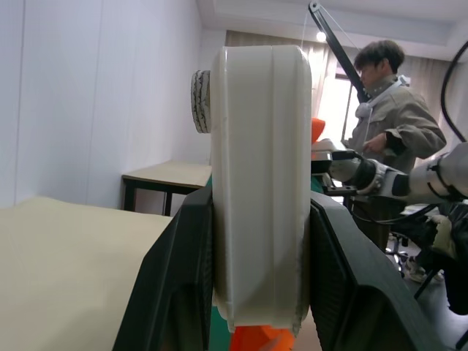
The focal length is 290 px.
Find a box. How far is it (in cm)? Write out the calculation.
Position in the image: (258, 183)
Edges: (260, 46), (260, 325)
Apparent size = 325 - 46 = 279 px
Actual size ≈ 7.4 cm
Distance from the camera = focal length * actual size / apparent size = 290 * 7.4 / 279 = 7.7 cm
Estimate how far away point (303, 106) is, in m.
0.073
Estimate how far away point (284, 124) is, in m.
0.073
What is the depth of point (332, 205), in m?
0.075
